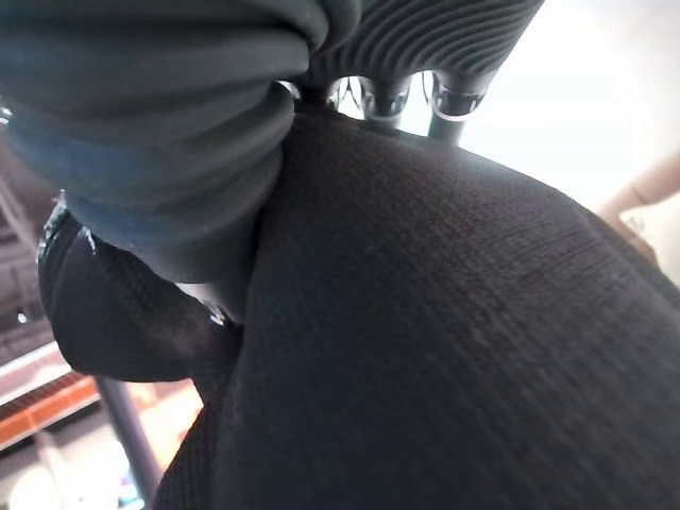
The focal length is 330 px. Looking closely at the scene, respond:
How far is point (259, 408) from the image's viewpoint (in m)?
0.07

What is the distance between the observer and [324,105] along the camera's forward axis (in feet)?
0.31

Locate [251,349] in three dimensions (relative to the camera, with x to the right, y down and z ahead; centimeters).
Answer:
(-1.6, 1.7, 7.4)

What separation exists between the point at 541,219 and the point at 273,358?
6.6 cm

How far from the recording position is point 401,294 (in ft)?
0.21

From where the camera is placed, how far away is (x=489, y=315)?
0.198 ft

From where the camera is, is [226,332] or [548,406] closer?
[548,406]

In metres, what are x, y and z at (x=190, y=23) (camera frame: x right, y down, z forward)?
(-0.016, -0.030, 0.040)

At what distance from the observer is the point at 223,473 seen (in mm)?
66

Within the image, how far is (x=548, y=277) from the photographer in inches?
2.62

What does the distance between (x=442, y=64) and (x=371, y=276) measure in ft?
0.18

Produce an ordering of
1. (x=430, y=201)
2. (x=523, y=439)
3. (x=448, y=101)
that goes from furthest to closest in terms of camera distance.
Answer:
1. (x=448, y=101)
2. (x=430, y=201)
3. (x=523, y=439)

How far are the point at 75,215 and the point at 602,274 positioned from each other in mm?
103

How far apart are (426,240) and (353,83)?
0.06m

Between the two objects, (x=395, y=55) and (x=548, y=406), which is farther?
(x=395, y=55)

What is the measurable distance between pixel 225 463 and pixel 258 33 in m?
0.07

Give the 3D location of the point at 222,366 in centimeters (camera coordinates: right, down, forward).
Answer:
(-2.5, 2.3, 8.3)

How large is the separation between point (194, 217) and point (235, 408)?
0.04 m

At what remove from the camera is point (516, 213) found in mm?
74

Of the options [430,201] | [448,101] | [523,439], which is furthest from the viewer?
[448,101]

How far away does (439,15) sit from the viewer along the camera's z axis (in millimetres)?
67

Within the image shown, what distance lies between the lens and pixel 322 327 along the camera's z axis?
0.217 ft
